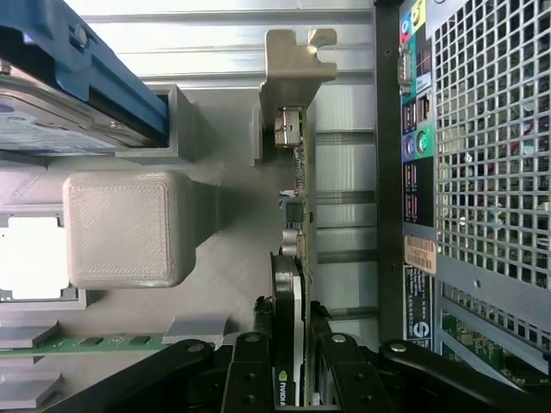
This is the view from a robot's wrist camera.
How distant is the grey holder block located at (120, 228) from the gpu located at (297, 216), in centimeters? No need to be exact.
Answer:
8 centimeters
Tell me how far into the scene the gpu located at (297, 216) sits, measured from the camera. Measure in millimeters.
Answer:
148 millimeters
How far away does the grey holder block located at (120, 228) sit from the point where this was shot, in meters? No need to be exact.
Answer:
0.08 meters
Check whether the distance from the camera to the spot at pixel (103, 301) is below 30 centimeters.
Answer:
yes
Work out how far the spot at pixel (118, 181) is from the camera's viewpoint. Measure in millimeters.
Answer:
79 millimeters
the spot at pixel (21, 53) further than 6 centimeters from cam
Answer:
yes
